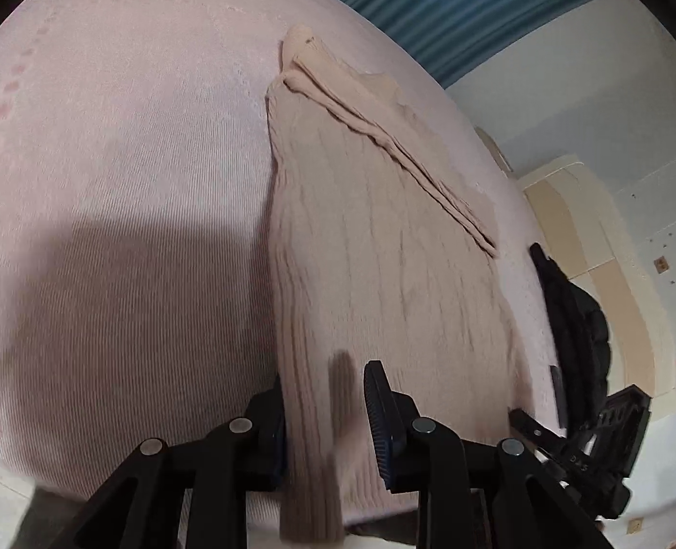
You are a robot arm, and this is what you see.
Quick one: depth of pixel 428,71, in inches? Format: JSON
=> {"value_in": 69.7}
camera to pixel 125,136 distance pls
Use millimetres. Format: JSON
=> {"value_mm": 113}
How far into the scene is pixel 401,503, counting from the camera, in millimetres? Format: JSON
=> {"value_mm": 119}
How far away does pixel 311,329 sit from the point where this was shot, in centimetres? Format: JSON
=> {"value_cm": 11.7}
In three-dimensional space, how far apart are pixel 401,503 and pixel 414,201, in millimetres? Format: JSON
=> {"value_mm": 245}
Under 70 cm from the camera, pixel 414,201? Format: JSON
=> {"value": true}
